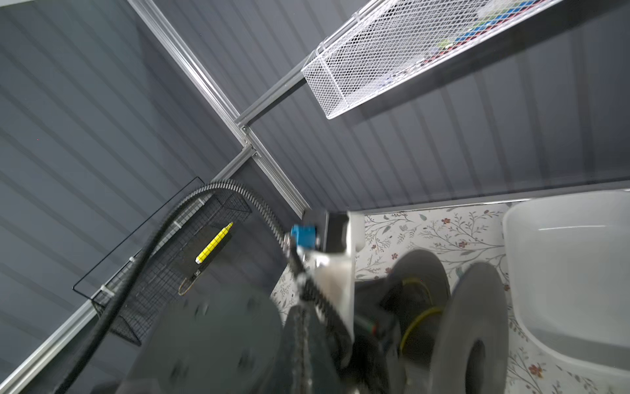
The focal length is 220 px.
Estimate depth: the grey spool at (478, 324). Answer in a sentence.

The depth is 0.209 meters.

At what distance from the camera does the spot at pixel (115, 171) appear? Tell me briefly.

Estimated at 0.566 meters.

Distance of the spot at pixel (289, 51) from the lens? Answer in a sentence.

The camera is 0.547 meters from the spot at pixel (289, 51).

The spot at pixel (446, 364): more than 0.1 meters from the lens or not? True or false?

true

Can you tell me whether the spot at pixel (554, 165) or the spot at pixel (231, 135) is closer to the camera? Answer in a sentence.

The spot at pixel (554, 165) is in front.

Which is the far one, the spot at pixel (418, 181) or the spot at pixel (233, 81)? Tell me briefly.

Looks like the spot at pixel (233, 81).

